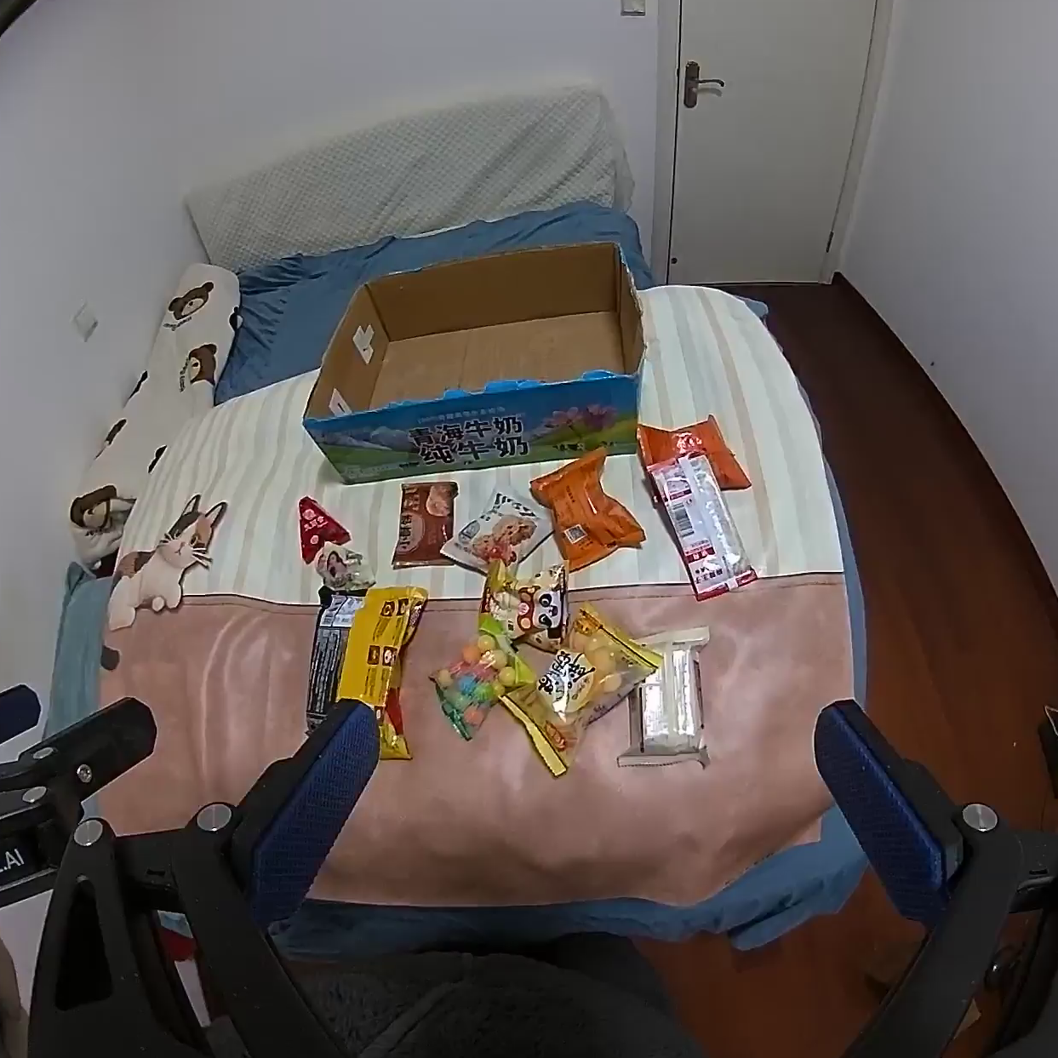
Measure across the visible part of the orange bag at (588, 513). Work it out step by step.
True size ≈ 9.5 cm
Opposite edges: (565, 465), (608, 554)
Size in the image = √((608 − 565)² + (554 − 465)²) = 99 px
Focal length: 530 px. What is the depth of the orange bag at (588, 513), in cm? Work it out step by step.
Distance = focal length × true size / size in the image = 530 × 9.5 / 99 = 50.9 cm
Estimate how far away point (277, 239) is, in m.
1.311
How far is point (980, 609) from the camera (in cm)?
121.9
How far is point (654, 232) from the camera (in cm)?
177.1
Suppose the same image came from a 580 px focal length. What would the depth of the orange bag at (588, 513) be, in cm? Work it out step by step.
Distance = focal length × true size / size in the image = 580 × 9.5 / 99 = 55.7 cm
